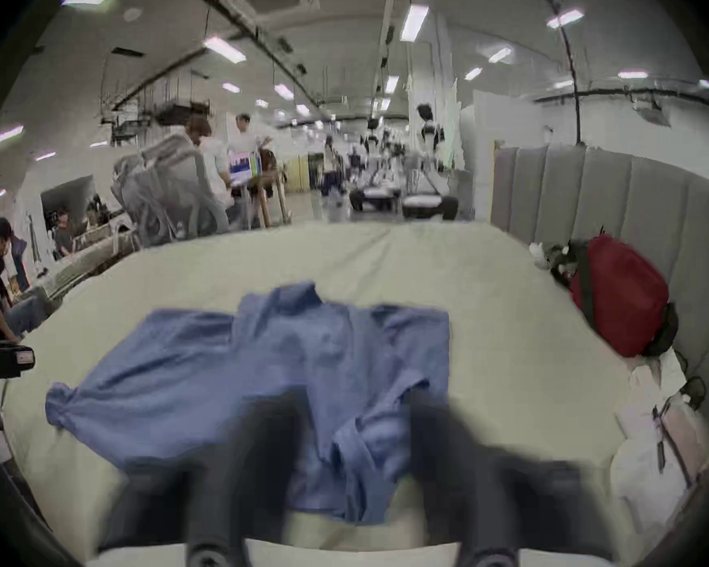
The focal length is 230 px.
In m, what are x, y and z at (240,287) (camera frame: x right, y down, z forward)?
(-0.256, 0.007, 0.480)

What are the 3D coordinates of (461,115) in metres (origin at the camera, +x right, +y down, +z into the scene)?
(1.594, -2.542, 2.640)

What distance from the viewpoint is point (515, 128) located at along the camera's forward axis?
1.963 metres

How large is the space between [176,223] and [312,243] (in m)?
0.959

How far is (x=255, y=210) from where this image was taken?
5.198 ft

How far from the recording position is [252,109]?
18.876 ft

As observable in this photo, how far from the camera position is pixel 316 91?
590.3 centimetres

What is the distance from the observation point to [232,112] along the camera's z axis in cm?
534.6

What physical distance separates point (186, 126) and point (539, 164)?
1.905 m

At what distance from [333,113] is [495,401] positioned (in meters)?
8.313

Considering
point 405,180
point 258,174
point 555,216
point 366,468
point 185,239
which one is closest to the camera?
point 366,468

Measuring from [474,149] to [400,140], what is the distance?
994mm

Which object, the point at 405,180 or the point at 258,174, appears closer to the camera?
the point at 258,174

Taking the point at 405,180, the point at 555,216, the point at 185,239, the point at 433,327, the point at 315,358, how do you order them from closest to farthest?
the point at 315,358, the point at 433,327, the point at 555,216, the point at 185,239, the point at 405,180

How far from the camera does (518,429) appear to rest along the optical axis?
170mm

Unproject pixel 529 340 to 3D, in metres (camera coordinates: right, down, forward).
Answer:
(0.269, 0.087, 0.282)

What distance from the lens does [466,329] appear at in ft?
1.057

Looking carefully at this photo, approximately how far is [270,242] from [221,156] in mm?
985

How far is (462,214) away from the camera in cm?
299.2

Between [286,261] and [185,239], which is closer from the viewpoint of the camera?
[286,261]

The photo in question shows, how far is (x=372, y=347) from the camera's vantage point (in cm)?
28.0

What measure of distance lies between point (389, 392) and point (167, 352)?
13.01 inches

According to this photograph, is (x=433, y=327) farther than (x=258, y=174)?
No
